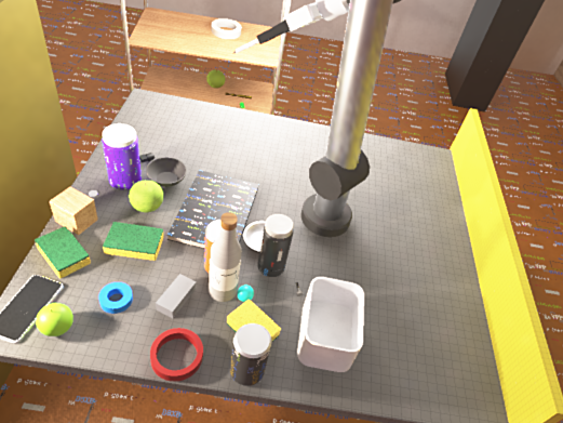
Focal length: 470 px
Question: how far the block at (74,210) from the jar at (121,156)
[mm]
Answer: Approximately 162mm.

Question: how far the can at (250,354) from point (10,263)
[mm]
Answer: Approximately 1014mm.

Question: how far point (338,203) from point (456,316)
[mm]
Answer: Approximately 373mm.

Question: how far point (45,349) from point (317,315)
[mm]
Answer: Approximately 527mm.

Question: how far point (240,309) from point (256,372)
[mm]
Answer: Approximately 150mm.

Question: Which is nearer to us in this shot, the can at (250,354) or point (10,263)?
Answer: The can at (250,354).

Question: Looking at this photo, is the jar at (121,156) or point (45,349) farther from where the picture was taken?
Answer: The jar at (121,156).

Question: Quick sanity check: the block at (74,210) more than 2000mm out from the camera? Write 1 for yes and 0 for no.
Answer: 0

